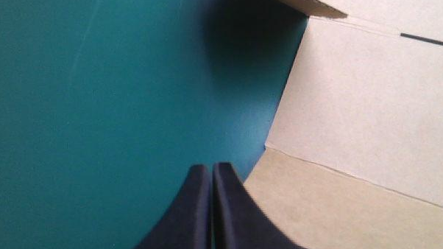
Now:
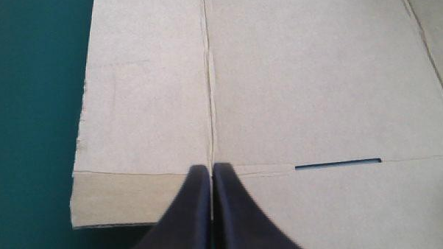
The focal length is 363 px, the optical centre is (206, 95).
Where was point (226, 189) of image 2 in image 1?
on the gripper
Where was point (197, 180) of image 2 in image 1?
on the gripper
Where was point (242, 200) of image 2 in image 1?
on the gripper
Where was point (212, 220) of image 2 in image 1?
on the gripper
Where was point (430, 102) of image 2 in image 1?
out of view
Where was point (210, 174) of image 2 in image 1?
on the gripper
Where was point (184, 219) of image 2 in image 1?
on the gripper
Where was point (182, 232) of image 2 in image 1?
on the gripper
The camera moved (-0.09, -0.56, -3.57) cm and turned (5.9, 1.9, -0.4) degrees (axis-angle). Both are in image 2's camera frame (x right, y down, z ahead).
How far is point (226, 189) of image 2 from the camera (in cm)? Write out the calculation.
Same point in image 1: it moves with the camera, so can't triangulate
Depth by eye ≈ 9.7 cm
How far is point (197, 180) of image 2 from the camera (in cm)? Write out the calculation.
Same point in image 1: it moves with the camera, so can't triangulate
Depth by eye ≈ 10.2 cm
